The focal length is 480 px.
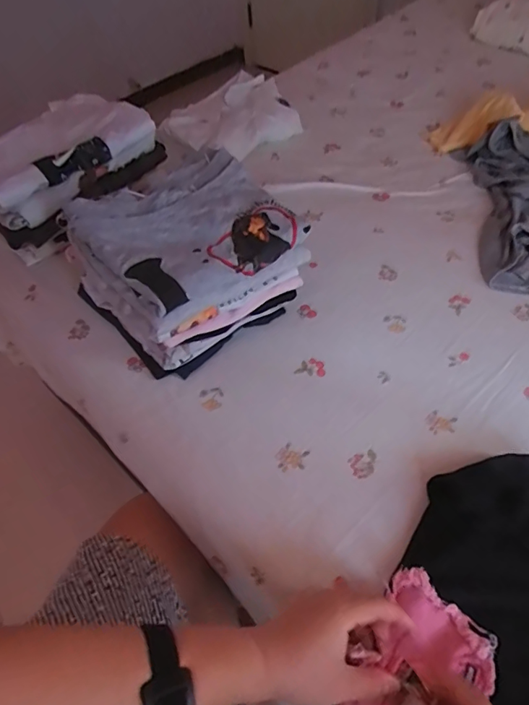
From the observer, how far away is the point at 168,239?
57.9cm

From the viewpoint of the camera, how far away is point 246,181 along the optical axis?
0.66 metres

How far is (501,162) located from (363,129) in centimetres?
27.3

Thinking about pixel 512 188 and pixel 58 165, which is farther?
pixel 512 188

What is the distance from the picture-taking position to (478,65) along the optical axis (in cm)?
111.2

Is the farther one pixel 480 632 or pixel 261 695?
pixel 480 632

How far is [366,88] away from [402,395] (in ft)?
2.63

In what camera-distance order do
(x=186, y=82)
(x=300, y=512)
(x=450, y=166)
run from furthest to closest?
1. (x=186, y=82)
2. (x=450, y=166)
3. (x=300, y=512)

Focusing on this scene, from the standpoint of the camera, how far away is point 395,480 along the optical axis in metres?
0.51

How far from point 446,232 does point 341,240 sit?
174mm

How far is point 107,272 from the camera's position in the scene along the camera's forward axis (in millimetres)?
576

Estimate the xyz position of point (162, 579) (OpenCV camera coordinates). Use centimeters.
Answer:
(-11.0, 24.6, 51.5)

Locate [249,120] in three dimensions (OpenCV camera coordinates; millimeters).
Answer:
(-29, -446, 918)

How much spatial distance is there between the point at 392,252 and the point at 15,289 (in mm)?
606

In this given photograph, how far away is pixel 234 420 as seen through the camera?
56.2cm

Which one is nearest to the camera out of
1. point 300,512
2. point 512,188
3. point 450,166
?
point 300,512

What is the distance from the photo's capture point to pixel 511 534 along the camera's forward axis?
1.419ft

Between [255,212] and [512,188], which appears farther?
[512,188]

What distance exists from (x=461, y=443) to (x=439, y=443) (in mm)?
25

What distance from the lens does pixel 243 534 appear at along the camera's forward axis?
1.628 feet

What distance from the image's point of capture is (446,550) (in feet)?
1.45

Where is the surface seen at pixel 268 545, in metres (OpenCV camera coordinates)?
(0.004, 0.197, 0.487)

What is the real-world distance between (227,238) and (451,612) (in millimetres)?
457
